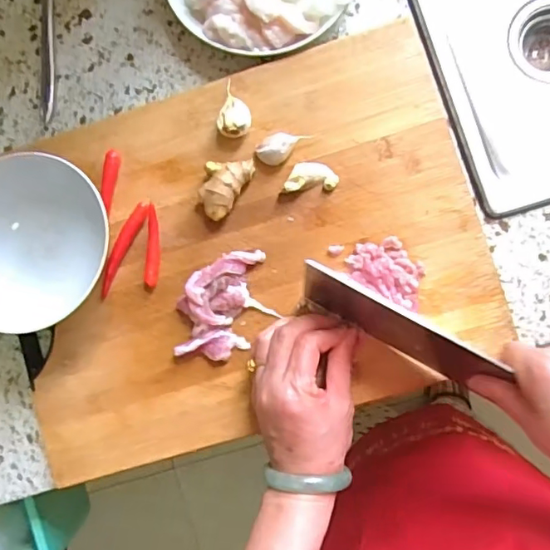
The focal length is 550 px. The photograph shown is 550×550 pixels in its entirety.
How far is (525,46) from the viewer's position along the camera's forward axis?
0.695m

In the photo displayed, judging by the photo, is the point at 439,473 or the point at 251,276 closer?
the point at 251,276

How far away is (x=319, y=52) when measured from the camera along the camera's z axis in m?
0.457

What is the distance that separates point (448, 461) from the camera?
52.2cm

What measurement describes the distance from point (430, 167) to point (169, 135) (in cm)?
21.9

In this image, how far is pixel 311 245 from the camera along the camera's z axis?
44.8cm

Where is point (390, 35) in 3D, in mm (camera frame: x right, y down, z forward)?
(96, -198, 451)

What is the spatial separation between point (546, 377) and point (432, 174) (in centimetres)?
18.8

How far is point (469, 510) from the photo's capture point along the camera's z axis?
1.353ft

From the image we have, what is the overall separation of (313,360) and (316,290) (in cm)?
6.9

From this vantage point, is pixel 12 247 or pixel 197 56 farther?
pixel 197 56

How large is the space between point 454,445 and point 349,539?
0.482 feet

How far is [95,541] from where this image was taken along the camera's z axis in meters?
1.274

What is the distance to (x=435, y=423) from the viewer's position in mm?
651

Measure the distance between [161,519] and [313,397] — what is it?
1044 mm

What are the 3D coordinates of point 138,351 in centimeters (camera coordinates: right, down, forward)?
(-11.5, 6.5, 46.0)

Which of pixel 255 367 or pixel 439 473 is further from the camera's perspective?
pixel 439 473

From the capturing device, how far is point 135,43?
0.499m

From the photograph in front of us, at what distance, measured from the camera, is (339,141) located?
1.465ft

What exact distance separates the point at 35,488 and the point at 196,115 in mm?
360

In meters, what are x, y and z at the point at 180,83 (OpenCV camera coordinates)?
(-0.085, -0.173, 0.493)
